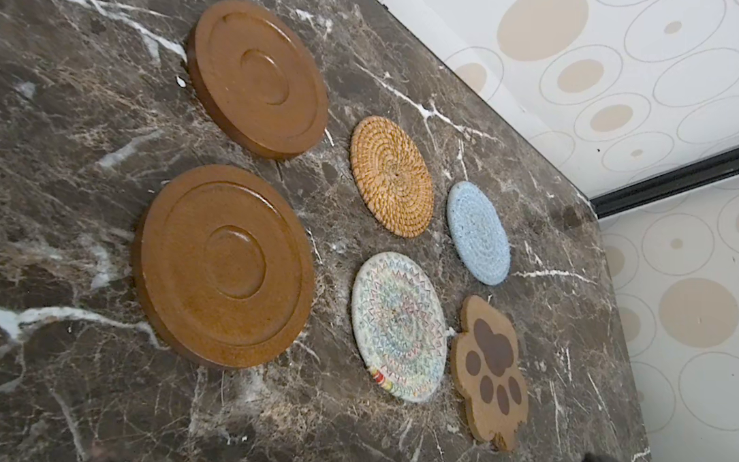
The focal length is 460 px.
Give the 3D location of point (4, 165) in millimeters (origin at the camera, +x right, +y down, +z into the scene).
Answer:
(-161, -27, 194)

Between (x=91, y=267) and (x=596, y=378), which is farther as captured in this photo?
(x=596, y=378)

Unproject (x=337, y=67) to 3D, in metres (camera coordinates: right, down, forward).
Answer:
(-0.029, -0.133, 0.397)

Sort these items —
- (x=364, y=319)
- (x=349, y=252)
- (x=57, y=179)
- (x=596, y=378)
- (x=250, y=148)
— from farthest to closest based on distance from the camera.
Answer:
(x=596, y=378) > (x=349, y=252) > (x=364, y=319) > (x=250, y=148) > (x=57, y=179)

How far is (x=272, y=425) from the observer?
256 millimetres

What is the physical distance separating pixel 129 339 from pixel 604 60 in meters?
0.638

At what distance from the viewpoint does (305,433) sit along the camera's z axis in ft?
0.889

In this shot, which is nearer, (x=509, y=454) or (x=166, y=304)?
(x=166, y=304)

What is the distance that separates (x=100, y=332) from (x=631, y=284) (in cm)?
85.6

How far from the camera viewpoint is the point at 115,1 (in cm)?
25.7

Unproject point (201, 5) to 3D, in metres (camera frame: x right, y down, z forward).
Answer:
(-0.115, -0.143, 0.304)

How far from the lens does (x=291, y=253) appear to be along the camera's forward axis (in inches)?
11.41

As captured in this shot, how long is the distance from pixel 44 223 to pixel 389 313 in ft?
0.739

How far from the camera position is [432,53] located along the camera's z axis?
1.917ft

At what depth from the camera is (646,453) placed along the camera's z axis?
2.194 feet

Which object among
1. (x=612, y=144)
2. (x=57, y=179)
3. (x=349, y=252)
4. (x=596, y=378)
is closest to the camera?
(x=57, y=179)

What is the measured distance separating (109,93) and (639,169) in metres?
0.848

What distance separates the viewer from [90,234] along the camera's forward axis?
0.213m

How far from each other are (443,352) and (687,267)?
0.615 m

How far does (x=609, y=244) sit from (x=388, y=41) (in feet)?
2.038

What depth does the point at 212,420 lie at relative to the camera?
0.232m

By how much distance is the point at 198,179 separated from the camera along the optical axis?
0.253 meters

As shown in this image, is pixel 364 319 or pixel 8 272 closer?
pixel 8 272
